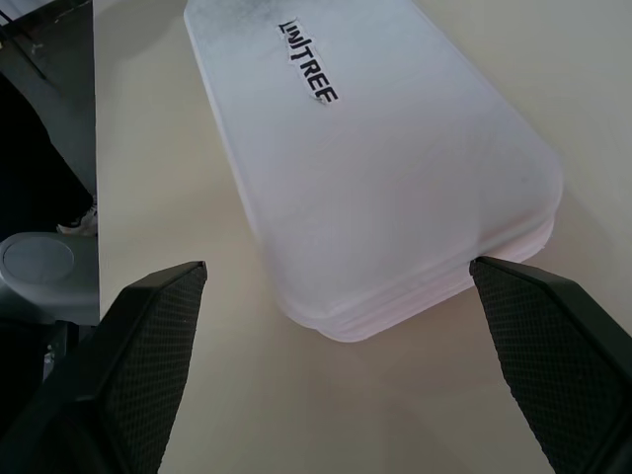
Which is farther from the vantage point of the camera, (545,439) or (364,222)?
(364,222)

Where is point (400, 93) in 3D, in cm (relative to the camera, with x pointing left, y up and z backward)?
(-2.9, 4.6, -12.4)

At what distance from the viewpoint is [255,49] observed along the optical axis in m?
0.151

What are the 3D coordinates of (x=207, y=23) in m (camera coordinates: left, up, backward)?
(0.045, 0.093, -0.169)

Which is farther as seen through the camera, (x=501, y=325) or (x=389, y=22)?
(x=389, y=22)

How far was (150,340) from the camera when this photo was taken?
67mm

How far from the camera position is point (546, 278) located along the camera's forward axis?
0.246ft

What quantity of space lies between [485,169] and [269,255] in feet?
0.209

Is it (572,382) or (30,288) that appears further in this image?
(30,288)

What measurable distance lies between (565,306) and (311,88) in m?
0.103

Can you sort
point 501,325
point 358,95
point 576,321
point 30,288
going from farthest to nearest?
point 30,288 → point 358,95 → point 501,325 → point 576,321

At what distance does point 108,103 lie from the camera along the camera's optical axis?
26.7 cm

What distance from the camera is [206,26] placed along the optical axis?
167 millimetres

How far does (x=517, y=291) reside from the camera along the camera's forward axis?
0.264 feet

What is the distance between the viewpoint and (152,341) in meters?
0.068

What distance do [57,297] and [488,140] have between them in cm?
35.7

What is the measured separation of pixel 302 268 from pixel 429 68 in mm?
79

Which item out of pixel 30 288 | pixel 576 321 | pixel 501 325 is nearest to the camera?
pixel 576 321

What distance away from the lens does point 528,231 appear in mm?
99

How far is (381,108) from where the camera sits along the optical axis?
0.404 feet

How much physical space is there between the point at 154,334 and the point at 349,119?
3.44 inches

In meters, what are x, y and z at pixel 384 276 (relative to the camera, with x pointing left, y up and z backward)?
(-0.019, -0.010, -0.099)
